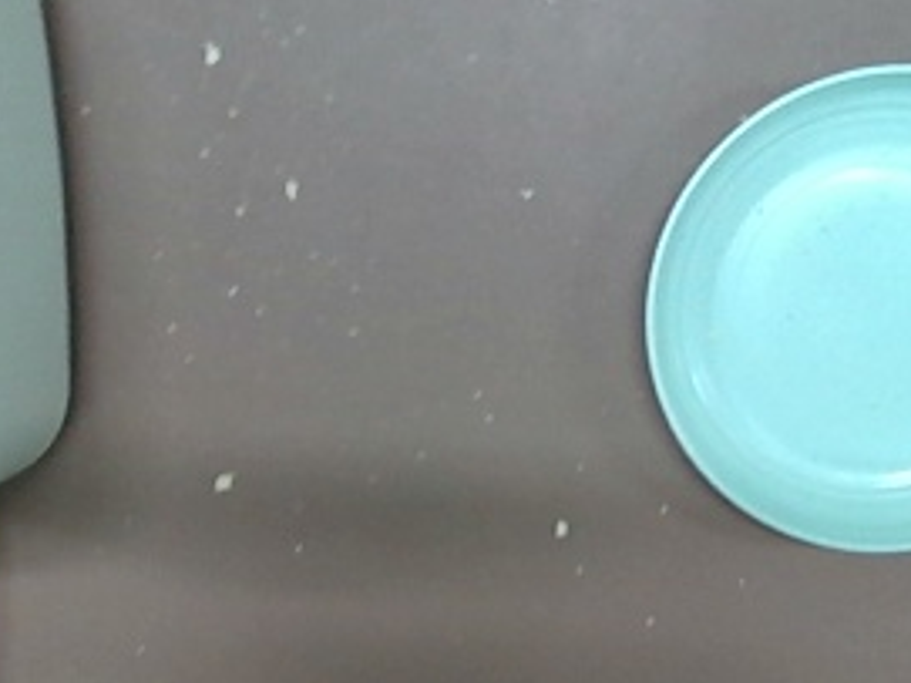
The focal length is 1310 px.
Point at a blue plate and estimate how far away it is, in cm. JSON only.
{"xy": [892, 280], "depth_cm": 53.7}
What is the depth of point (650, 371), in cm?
55.9
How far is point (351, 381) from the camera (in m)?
0.568
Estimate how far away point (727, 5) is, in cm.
52.8
